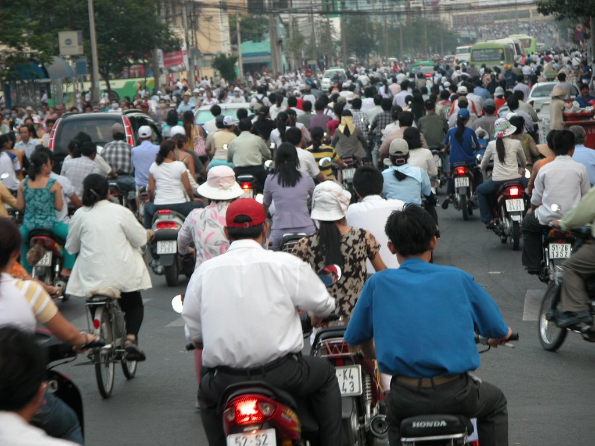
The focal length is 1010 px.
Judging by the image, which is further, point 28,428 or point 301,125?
point 301,125

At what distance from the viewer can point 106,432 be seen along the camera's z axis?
6840 millimetres

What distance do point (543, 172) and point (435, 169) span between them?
3.06 m

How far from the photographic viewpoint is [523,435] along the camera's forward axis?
20.6ft

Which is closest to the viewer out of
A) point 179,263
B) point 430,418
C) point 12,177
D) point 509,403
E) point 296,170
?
point 430,418

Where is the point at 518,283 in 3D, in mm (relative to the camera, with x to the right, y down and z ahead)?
(2460, 671, 11289)

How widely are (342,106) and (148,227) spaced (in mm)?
7067

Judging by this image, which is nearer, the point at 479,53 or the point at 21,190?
the point at 21,190

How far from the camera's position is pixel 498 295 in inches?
418

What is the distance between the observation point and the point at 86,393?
26.1 feet

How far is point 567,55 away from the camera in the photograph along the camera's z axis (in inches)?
2623

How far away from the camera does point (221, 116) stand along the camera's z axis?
1728cm

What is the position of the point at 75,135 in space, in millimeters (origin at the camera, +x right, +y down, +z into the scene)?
(-3711, -1474, 16938)

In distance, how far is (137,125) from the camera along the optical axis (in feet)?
59.4

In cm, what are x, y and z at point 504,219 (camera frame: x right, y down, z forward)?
(272, -4, 1334)

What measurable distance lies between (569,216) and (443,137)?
35.4 ft

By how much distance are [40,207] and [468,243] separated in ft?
20.0

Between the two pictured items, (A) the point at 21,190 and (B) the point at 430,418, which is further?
(A) the point at 21,190

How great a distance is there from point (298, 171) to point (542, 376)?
11.7 feet

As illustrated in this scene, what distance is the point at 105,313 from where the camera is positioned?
7.60m

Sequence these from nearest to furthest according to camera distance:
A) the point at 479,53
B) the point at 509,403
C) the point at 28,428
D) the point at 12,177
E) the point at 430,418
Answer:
the point at 28,428 → the point at 430,418 → the point at 509,403 → the point at 12,177 → the point at 479,53

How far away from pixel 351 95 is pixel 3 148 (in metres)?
12.2

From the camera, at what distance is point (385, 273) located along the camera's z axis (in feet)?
14.6
